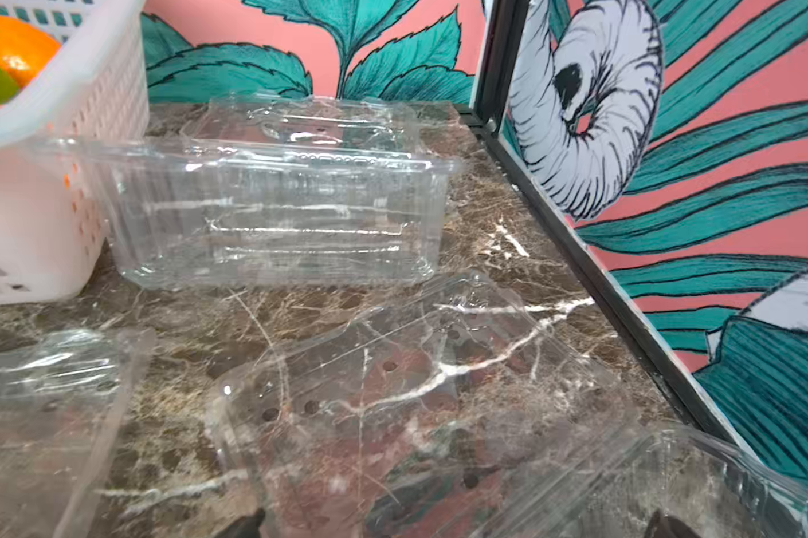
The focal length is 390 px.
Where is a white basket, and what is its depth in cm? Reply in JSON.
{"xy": [4, 225], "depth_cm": 16.1}
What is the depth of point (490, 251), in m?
0.298
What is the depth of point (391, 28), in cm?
41.5
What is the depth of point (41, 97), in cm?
14.4
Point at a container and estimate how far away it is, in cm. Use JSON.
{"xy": [16, 416], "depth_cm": 17.3}
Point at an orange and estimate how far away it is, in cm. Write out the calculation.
Position in the image: (16, 44)
Edges: (1, 67), (21, 21)
Apparent size = √((21 - 1)² + (67 - 21)²) = 50 px
Physical size ≈ 3.2 cm
Distance = focal length × physical size / apparent size = 390 × 3.2 / 50 = 25.0 cm
